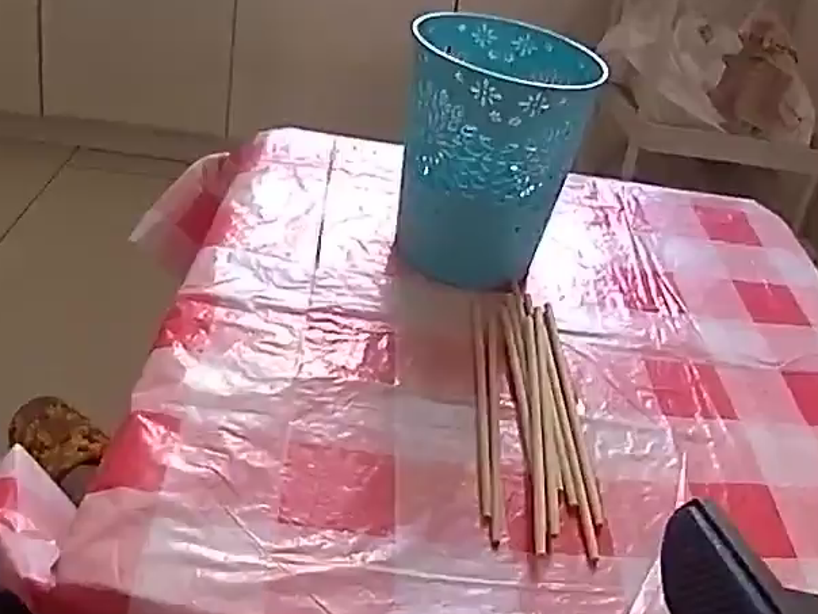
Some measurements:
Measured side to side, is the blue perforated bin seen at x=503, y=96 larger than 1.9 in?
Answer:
yes
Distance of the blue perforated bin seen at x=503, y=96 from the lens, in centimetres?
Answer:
47.8 cm
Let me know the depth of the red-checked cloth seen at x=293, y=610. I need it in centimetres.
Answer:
33.2 cm
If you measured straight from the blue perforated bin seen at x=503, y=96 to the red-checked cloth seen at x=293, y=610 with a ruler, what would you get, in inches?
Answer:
12.2 in
